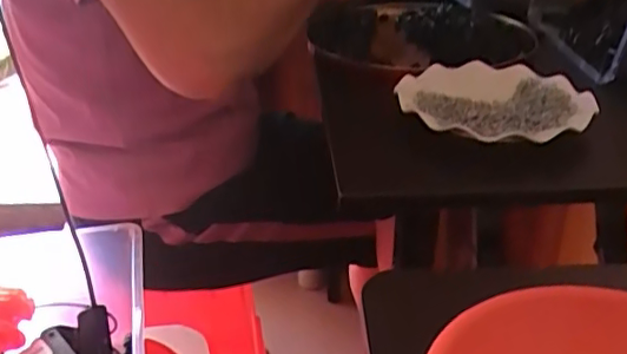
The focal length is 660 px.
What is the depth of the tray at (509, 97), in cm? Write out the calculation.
Edges: (397, 96), (599, 109)
Actual size ≈ 20.5 cm
Size in the image = sqrt((599 - 397)^2 + (109 - 96)^2) = 202 px
Depth = focal length * actual size / size in the image = 660 * 20.5 / 202 = 67.0 cm
